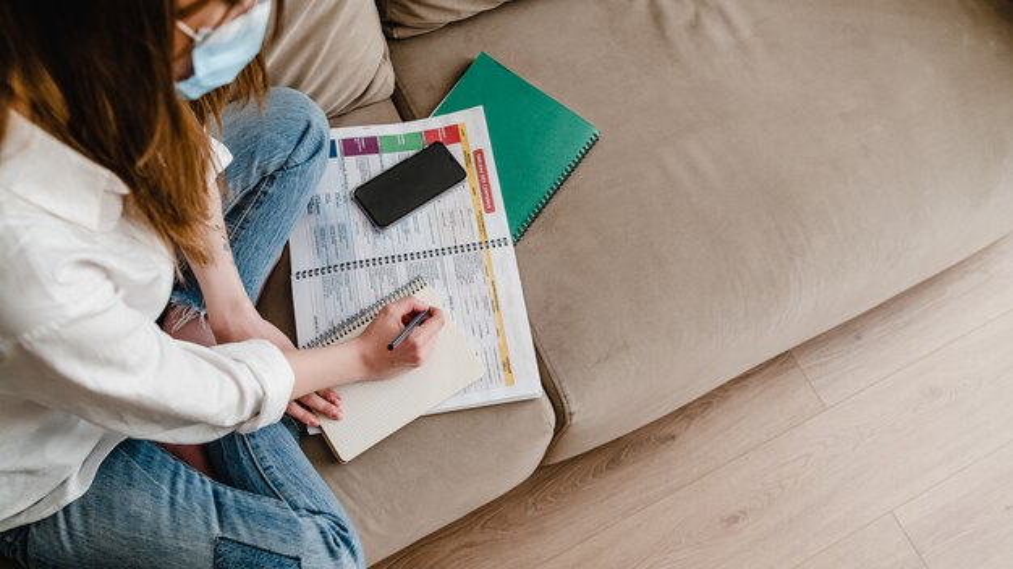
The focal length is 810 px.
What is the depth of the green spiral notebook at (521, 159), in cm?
110.4
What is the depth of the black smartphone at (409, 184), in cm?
104.9
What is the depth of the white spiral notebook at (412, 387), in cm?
93.8
